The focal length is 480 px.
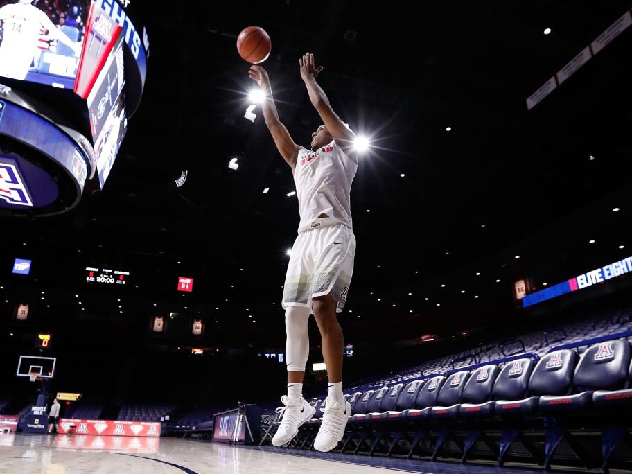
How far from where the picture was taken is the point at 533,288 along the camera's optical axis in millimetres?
16294

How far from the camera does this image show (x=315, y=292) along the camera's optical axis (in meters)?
2.26

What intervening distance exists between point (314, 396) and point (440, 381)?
52.3 ft

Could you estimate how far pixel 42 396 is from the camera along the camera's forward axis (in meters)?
14.0

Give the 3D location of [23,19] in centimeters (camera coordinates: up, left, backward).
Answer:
(285, 384, -623)

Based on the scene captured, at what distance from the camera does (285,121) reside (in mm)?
10175

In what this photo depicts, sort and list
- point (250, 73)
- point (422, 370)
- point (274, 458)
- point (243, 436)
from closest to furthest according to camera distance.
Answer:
point (250, 73) → point (274, 458) → point (243, 436) → point (422, 370)

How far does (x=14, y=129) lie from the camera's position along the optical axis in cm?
645

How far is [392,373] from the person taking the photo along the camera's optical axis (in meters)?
18.3

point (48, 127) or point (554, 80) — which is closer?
point (48, 127)

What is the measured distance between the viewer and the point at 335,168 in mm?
2519

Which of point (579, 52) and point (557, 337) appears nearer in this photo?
point (579, 52)

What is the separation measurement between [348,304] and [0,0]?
17.5m

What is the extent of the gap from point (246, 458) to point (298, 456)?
2.76 feet

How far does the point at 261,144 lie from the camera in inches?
438

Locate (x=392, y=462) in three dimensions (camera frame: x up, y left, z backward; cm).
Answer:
(-162, -55, -347)

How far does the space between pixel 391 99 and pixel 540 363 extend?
7240mm

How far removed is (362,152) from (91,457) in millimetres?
9007

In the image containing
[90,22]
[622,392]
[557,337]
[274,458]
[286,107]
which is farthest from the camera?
[557,337]

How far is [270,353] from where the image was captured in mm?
24409

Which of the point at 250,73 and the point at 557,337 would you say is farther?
the point at 557,337

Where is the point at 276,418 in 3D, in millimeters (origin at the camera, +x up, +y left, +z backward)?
(-2561, 557, -6772)

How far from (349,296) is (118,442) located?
1303cm
